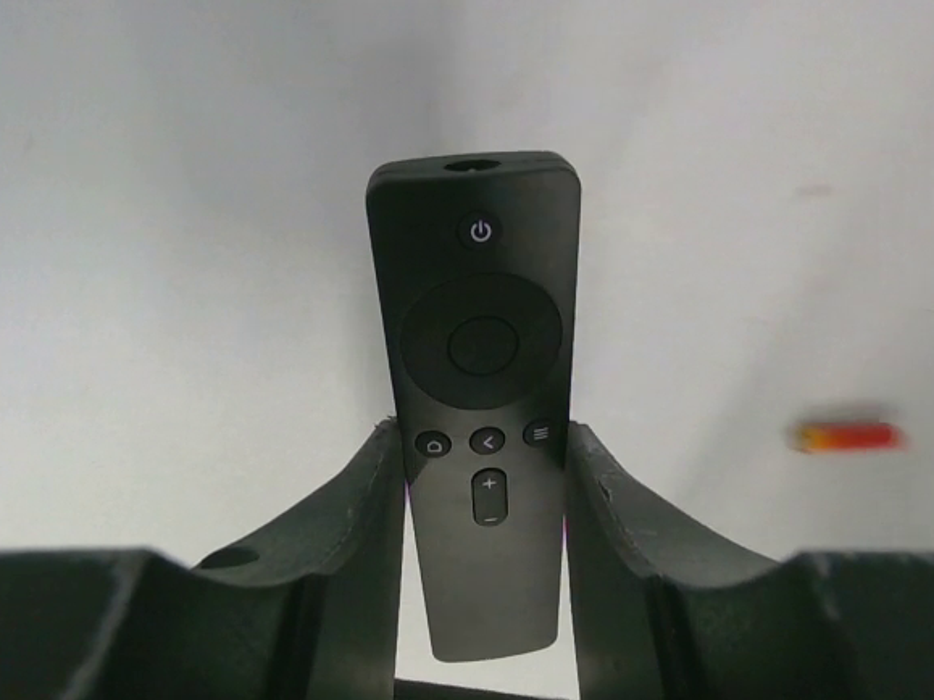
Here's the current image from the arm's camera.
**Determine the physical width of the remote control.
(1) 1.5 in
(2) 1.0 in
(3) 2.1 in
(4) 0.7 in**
(1)

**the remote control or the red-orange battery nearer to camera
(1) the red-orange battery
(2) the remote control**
(2)

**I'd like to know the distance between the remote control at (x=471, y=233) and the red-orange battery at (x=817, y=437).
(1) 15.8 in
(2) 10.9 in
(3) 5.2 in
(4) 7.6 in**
(4)

